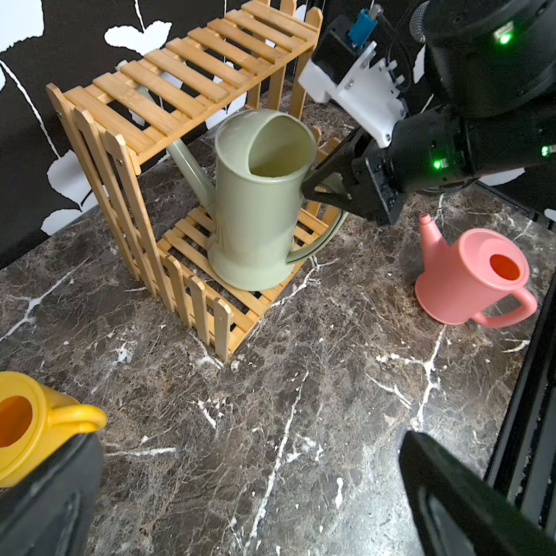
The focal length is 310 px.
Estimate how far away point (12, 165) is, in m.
0.43
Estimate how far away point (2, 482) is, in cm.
28.0
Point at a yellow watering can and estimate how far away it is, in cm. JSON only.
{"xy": [4, 423], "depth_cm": 30.4}
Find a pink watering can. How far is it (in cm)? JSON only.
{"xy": [477, 271], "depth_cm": 41.5}
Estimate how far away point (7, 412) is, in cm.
30.6
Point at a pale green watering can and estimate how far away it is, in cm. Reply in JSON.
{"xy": [249, 230], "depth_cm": 37.6}
